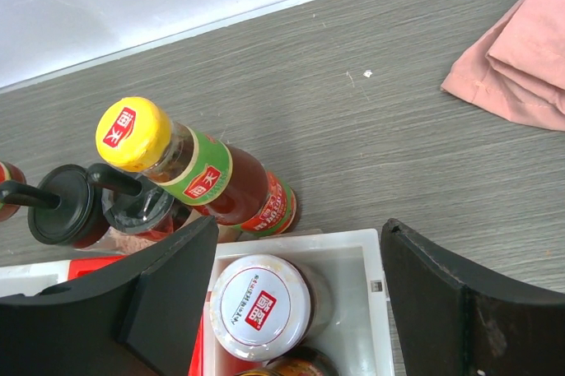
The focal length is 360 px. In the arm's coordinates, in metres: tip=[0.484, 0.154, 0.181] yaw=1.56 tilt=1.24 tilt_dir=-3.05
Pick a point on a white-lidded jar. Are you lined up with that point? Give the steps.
White-lidded jar: pixel (272, 306)
Going straight down, the gripper lands at: (338, 256)
Error right in the image: about -0.035 m
Error up in the image: about -0.030 m
Image right, in the arm's axes = (cos(yaw), sin(yaw)) = (cos(1.56), sin(1.56)) = (0.011, 1.000)
Image up, in the arm's axes = (-sin(yaw), cos(yaw)) = (-1.000, 0.011)
Move = error right * image right + error up * image up = -0.035 * (0.011, 1.000) + (-0.030) * (-1.000, 0.011) = (0.030, -0.035) m
Target = tip + move = (0.484, 0.154) + (0.030, -0.035) = (0.514, 0.119) m
Length of the move = sqrt(0.030^2 + (-0.035)^2) = 0.046 m
Lined up (within 0.02 m)? 0.046 >= 0.02, so no
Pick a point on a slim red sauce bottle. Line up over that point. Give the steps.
Slim red sauce bottle: pixel (206, 172)
Going straight down, the gripper lands at: (338, 256)
Error right in the image: about -0.054 m
Error up in the image: about 0.036 m
Image right, in the arm's axes = (cos(yaw), sin(yaw)) = (cos(1.56), sin(1.56)) = (0.011, 1.000)
Image up, in the arm's axes = (-sin(yaw), cos(yaw)) = (-1.000, 0.011)
Move = error right * image right + error up * image up = -0.054 * (0.011, 1.000) + 0.036 * (-1.000, 0.011) = (-0.037, -0.054) m
Target = tip + move = (0.484, 0.154) + (-0.037, -0.054) = (0.447, 0.100) m
Length of the move = sqrt((-0.037)^2 + (-0.054)^2) = 0.065 m
Already lined up (within 0.02 m)? 0.065 >= 0.02, so no
